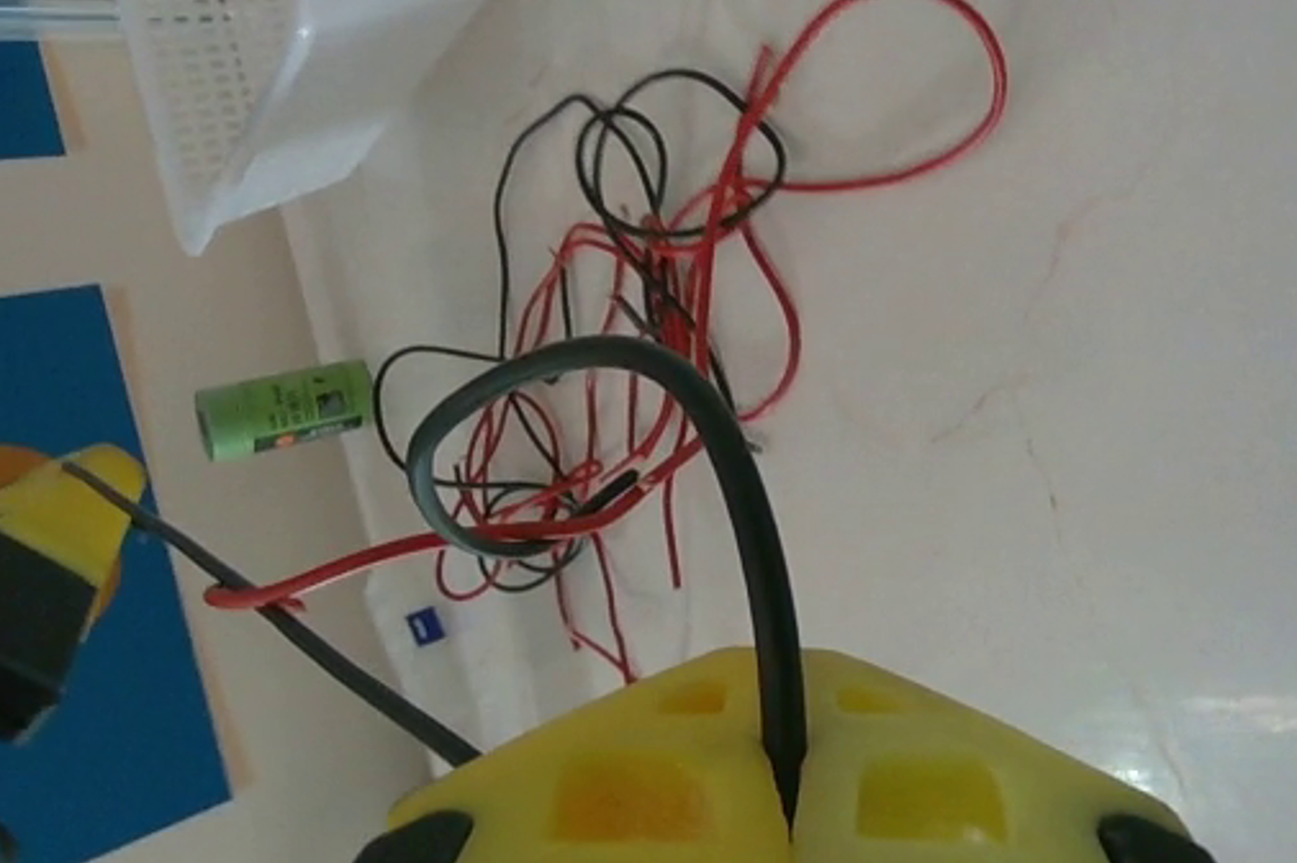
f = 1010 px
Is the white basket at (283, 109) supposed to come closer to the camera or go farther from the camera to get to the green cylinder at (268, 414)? farther
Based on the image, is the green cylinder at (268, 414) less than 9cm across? Yes
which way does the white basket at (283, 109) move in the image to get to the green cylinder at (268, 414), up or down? down
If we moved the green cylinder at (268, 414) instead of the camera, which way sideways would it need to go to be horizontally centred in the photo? right
